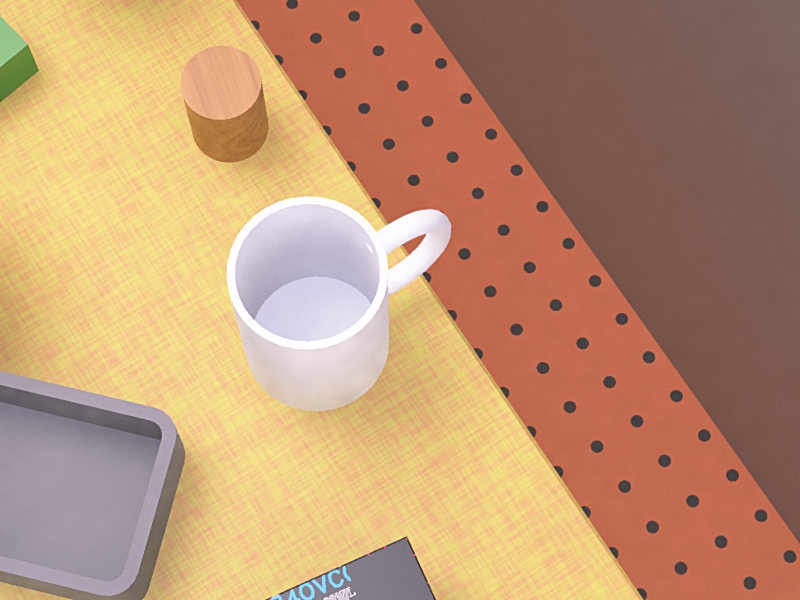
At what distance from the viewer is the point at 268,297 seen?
884 millimetres

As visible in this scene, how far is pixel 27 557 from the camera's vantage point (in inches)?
33.38

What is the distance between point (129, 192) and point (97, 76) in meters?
0.06

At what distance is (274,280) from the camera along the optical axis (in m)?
0.87

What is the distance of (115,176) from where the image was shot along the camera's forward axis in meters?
0.91

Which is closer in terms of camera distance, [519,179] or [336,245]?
[336,245]

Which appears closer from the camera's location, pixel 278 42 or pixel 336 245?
pixel 336 245

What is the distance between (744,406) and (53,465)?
0.74 meters

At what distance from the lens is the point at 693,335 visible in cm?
149.3

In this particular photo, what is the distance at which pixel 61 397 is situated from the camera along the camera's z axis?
83.5 cm

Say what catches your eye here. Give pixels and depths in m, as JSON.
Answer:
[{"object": "mug", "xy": [322, 294], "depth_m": 0.884}]

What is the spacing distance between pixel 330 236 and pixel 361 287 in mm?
50

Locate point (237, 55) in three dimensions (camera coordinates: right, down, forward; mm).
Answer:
(-72, -109, 870)

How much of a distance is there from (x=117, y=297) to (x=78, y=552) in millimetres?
118

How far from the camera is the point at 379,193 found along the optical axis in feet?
5.35

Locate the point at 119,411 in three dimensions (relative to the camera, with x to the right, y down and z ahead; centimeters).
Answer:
(-11.9, 4.7, 83.3)

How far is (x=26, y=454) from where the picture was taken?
2.828 ft

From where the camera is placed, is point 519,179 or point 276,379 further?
point 519,179
